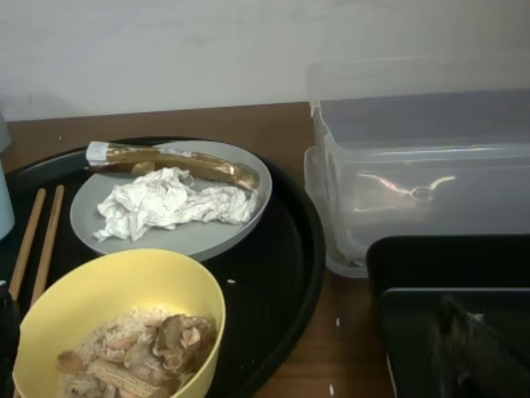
The gripper needs to line up with the yellow bowl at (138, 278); what side-to-side move does that take?
58 mm to the left
Depth estimate for the grey plate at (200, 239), please.
370 mm
Is the target, the grey plate, left or right of where the fingers are?
left
Is the gap between the fingertips and the wooden chopstick at (16, 279) smaller than 100 mm? Write 1 for yes and 0 for no.
0
